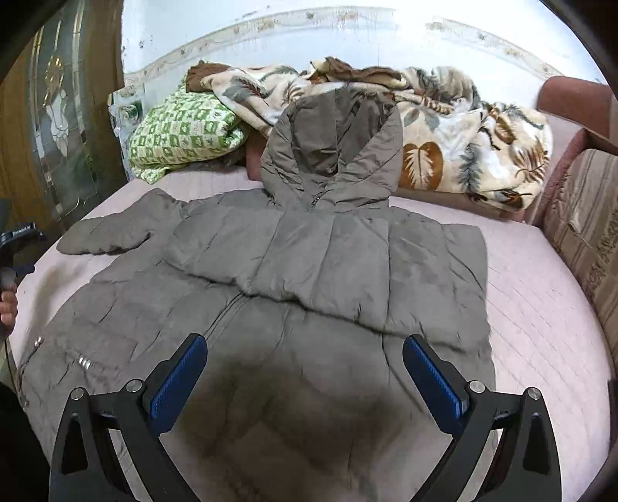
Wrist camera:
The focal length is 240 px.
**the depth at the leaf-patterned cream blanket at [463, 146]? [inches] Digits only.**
15.1

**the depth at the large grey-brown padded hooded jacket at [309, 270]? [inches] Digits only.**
9.3

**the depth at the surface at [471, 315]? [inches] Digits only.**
7.3

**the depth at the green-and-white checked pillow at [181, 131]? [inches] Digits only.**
20.1

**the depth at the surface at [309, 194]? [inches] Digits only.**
16.9

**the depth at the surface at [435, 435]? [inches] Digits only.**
4.6

